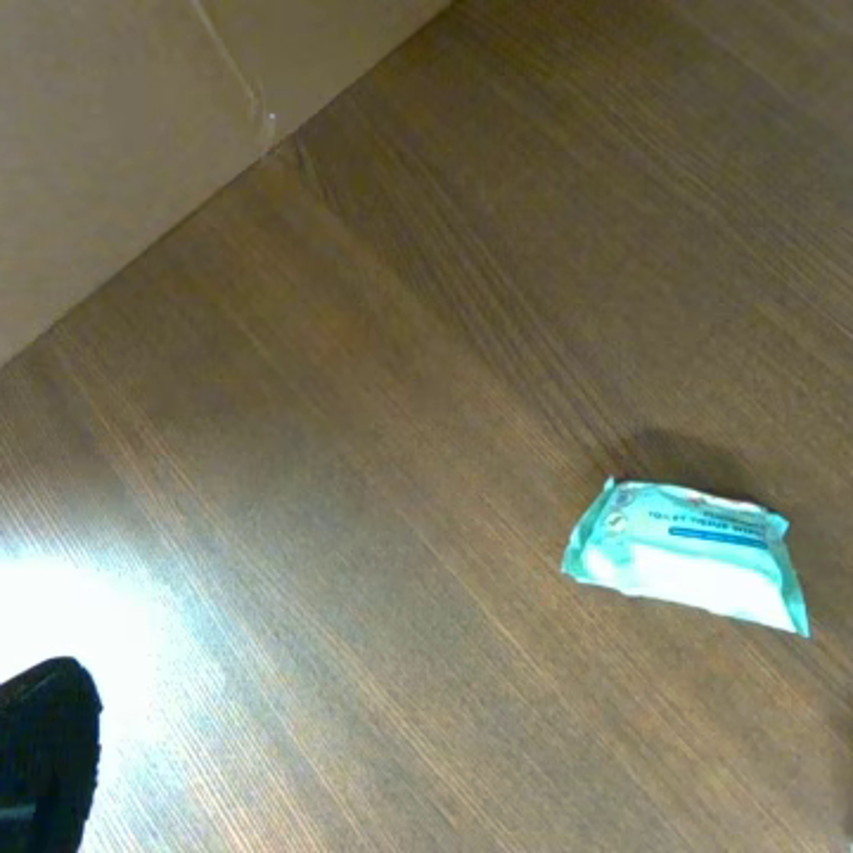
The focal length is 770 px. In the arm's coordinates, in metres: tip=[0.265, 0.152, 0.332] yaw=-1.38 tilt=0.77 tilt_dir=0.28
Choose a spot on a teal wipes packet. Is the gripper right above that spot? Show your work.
Teal wipes packet: at (681, 546)
Where the gripper would land: (581, 682)
Offset right in the picture: about 0.053 m
Offset up in the picture: about 0.066 m
Picture right, in the arm's axes = (cos(yaw), sin(yaw)) = (cos(-1.38), sin(-1.38)) = (0.190, -0.982)
Picture up, in the arm's axes = (-sin(yaw), cos(yaw)) = (0.982, 0.190)
Move = offset right * picture right + offset up * picture up = 0.053 * (0.190, -0.982) + 0.066 * (0.982, 0.190) = (0.075, -0.040) m
Goal = tip + move = (0.265, 0.152) + (0.075, -0.040) = (0.340, 0.112) m
Length of the move = sqrt(0.075^2 + (-0.040)^2) = 0.085 m
Lined up (within 0.02 m)? 0.085 >= 0.02, so no
